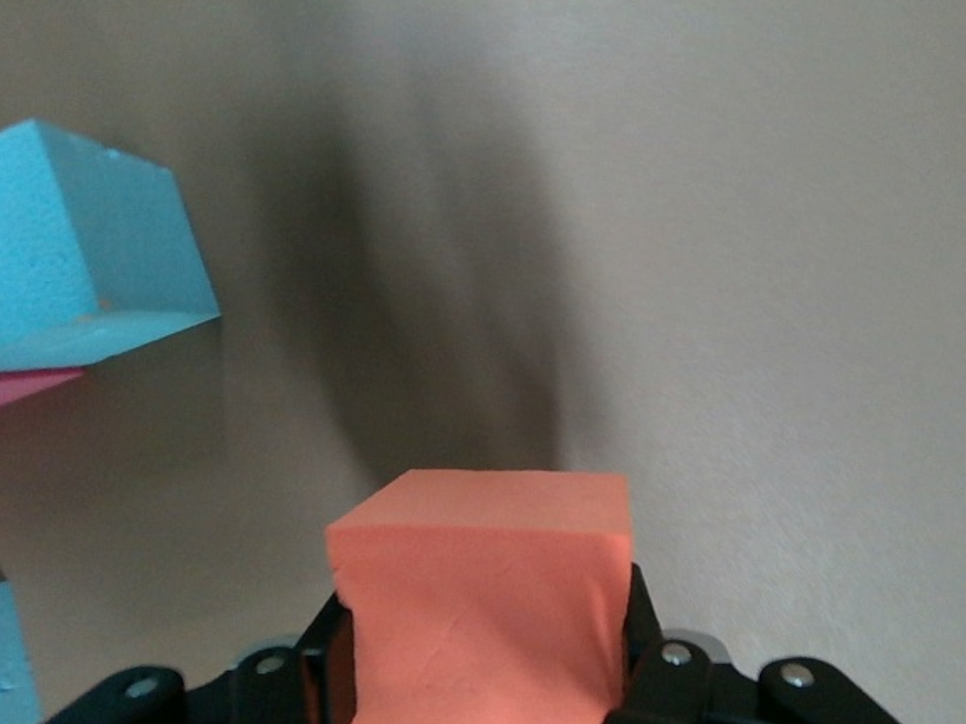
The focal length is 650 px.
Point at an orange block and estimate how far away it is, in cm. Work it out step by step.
Location: (483, 580)
Endpoints: (353, 613), (624, 613)
Apparent size = 624 - 353 = 271 px
Real size ~ 5.4 cm
Depth = focal length * real size / apparent size = 650 * 5.4 / 271 = 13.0 cm
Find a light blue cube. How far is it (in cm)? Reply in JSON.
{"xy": [103, 277], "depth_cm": 18.9}
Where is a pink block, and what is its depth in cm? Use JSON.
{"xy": [14, 386], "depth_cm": 23.9}
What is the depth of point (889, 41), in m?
0.225
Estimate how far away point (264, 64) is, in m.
0.243
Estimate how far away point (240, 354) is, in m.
0.248
